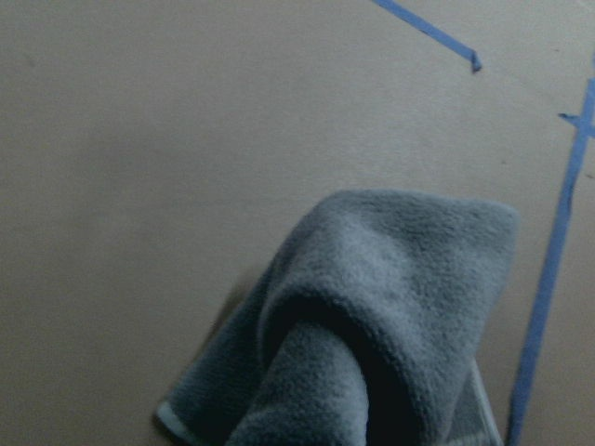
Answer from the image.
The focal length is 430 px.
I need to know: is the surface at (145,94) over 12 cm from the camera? Yep
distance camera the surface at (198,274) 19.6 cm
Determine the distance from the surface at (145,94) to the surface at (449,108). 17.7 cm
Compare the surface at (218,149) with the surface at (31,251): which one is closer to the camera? The surface at (31,251)
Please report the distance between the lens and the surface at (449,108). 26.4 cm
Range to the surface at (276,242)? 21.0 cm
